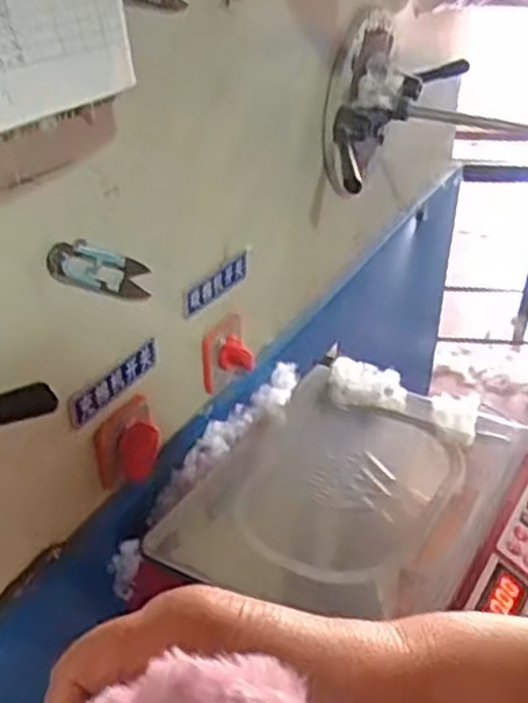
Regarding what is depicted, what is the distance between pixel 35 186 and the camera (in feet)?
1.61

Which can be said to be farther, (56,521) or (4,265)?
(56,521)

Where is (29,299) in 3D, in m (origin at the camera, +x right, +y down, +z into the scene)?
(-0.149, -0.033, 0.520)

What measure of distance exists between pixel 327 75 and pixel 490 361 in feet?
3.53

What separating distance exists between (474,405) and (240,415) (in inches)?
8.49

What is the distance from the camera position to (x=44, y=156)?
488 mm

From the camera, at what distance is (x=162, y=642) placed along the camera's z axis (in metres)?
0.27

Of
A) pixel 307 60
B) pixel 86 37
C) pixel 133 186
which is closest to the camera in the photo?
pixel 86 37

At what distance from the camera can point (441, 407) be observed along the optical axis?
0.74m

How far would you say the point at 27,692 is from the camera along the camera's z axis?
1.875ft

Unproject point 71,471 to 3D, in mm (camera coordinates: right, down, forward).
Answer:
(-141, 88, 596)

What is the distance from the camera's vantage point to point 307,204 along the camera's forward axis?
34.02 inches

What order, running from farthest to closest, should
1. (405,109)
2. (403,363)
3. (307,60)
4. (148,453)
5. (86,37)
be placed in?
(403,363), (405,109), (307,60), (148,453), (86,37)

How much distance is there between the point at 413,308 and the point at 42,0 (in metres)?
1.30

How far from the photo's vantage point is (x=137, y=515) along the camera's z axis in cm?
66.2

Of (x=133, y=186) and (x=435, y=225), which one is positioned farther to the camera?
(x=435, y=225)

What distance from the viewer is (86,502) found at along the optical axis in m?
0.62

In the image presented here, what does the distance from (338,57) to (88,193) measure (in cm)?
38.8

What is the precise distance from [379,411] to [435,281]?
90.3 centimetres

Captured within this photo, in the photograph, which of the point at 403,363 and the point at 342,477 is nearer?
the point at 342,477

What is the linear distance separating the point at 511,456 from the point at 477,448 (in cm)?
3.2

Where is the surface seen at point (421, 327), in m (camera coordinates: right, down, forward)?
(0.326, -0.049, 1.679)

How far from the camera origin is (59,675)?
10.50 inches
